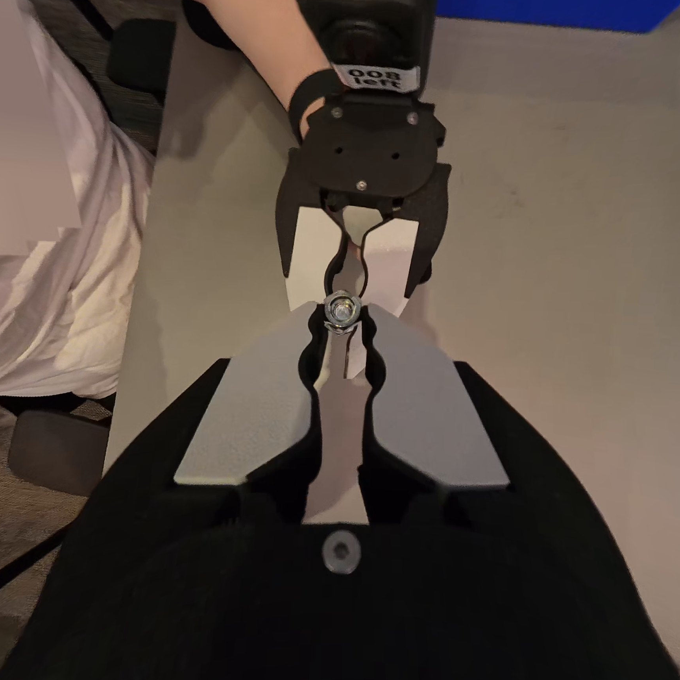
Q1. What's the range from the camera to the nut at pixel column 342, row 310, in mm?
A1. That's 142 mm.

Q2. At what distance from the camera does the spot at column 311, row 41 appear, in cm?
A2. It's 24.0 cm away.

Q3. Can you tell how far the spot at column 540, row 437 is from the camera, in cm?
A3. It's roughly 7.2 cm from the lens.

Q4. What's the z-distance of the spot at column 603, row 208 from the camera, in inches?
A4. About 12.2 in.

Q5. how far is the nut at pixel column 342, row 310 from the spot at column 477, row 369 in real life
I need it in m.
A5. 0.222 m

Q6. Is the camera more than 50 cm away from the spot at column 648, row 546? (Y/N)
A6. N

